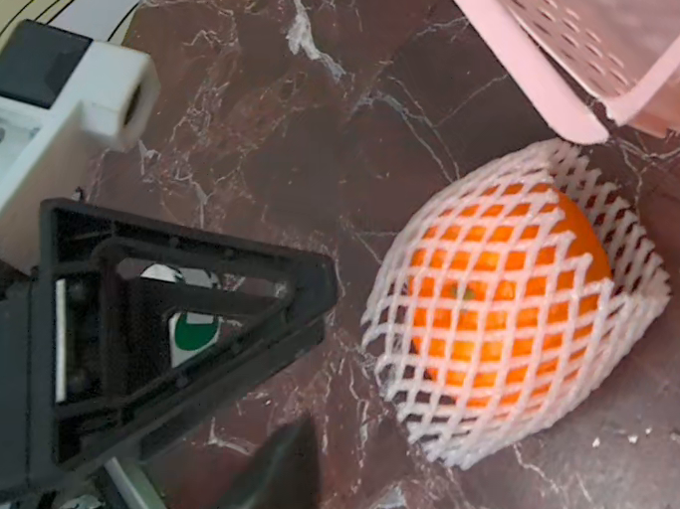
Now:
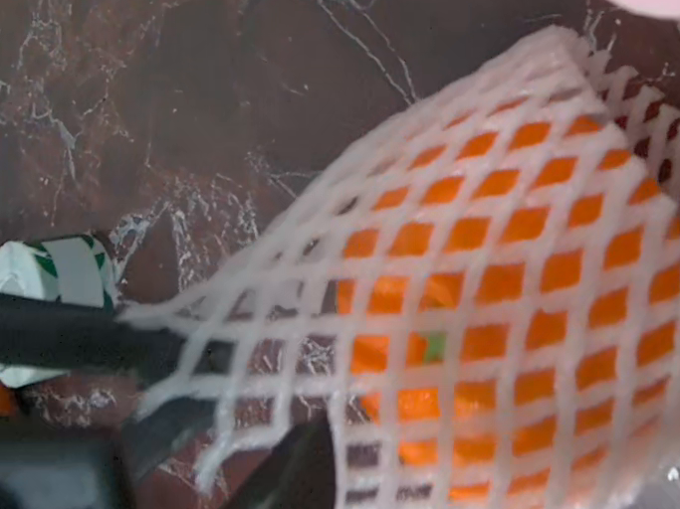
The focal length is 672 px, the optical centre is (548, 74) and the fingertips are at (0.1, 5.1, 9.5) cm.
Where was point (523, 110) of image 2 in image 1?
[512, 176]
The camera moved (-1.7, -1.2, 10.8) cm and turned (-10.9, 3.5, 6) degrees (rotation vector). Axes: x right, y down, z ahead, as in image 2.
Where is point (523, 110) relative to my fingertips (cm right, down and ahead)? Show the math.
Match in image 1: (512, 176)
Lens distortion: small, but non-square pixels can throw off triangulation
Estimated depth ≈ 13.5 cm
Right of the camera = (x - centre x) · depth / focal length = (523 - 548) · 13.5 / 672 = -0.5 cm
Down from the camera = (y - centre y) · depth / focal length = (110 - 74) · 13.5 / 672 = 0.7 cm
Offset = (right, down, depth) - fingertips = (-0.5, 0.7, 13.5) - (0.1, 5.1, 9.5) = (-0.6, -4.4, 4.0) cm
Would the fingertips close on that exact spot? no
